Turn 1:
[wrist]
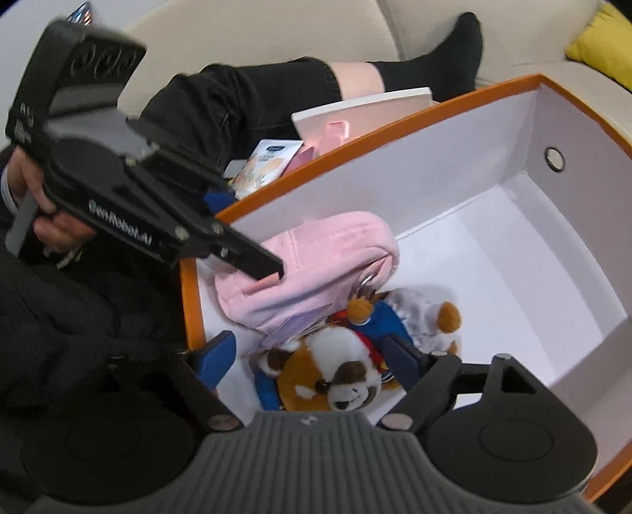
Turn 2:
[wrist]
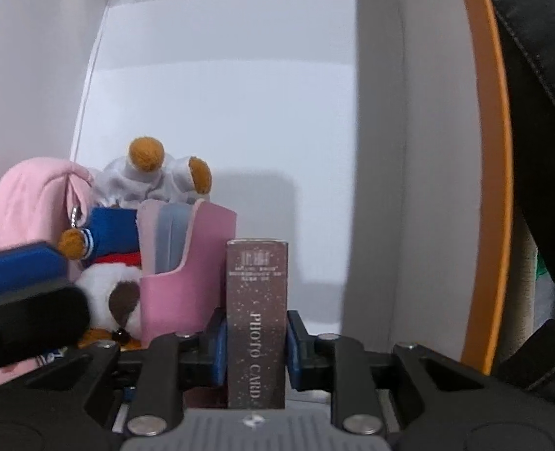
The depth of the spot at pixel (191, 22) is 0.23 m.
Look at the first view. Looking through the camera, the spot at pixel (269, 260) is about 0.15 m away.
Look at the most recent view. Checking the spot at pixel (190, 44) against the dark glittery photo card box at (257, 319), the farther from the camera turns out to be the spot at pixel (190, 44).
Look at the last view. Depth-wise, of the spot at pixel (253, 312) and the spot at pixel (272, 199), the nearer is the spot at pixel (253, 312).
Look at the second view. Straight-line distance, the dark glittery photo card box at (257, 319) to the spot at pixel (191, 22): 0.22 m.
